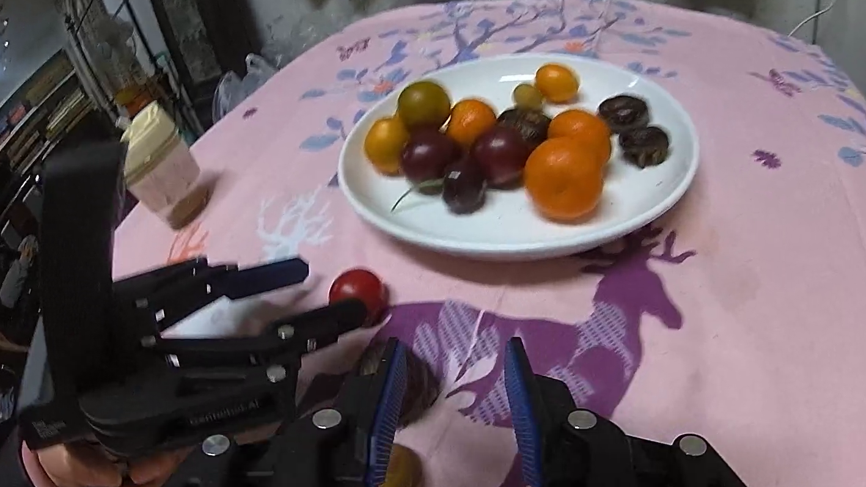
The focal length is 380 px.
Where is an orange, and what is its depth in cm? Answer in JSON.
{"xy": [563, 172], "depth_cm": 18.8}
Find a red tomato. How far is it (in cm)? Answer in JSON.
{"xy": [355, 282], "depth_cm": 19.7}
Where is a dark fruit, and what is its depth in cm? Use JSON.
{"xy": [502, 153], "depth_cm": 22.1}
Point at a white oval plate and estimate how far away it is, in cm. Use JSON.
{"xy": [505, 227], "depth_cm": 22.0}
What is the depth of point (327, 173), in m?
0.311
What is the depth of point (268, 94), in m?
0.488
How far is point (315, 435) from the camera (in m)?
0.070
